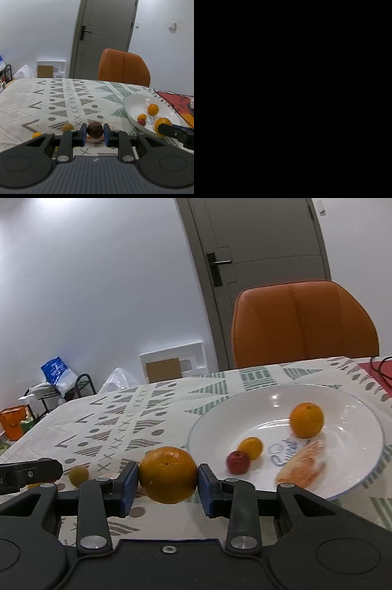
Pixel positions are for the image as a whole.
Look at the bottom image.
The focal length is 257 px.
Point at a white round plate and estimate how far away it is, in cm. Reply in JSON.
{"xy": [367, 465], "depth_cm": 16.4}
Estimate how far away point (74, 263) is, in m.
1.60
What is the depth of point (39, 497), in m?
0.08
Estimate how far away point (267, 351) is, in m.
0.67
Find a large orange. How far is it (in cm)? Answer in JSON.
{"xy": [168, 475], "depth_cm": 12.1}
